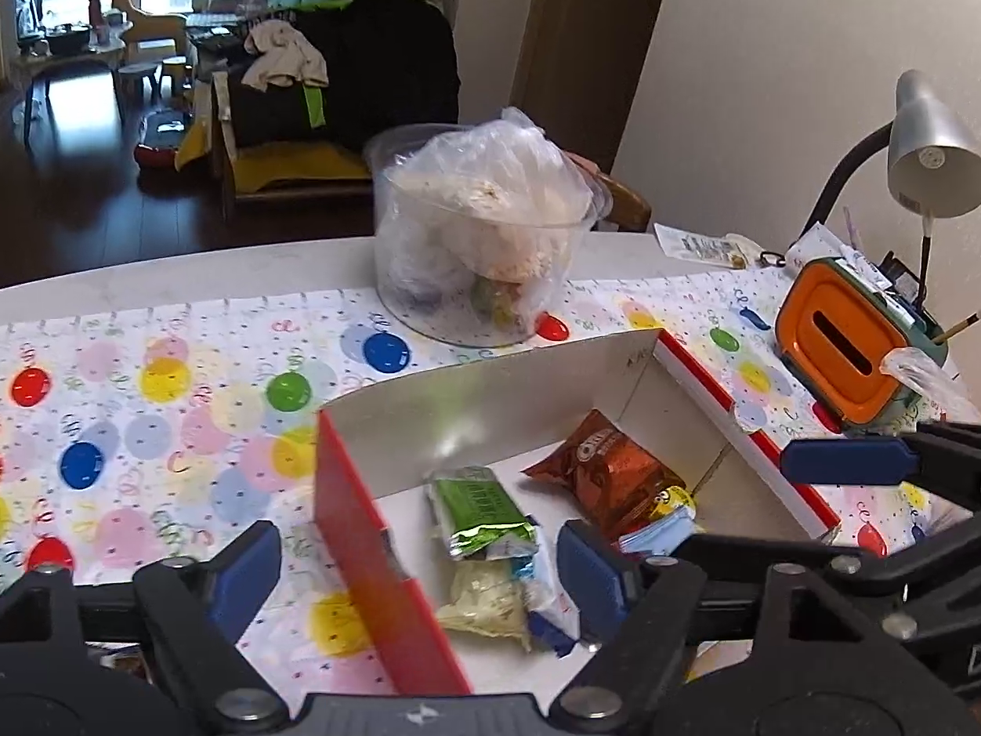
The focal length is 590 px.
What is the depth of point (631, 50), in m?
2.063
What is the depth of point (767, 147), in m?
0.862
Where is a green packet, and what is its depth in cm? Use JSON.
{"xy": [476, 513], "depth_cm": 33.2}
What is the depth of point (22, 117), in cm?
276.2
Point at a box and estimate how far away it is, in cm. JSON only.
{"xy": [502, 411], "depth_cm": 40.8}
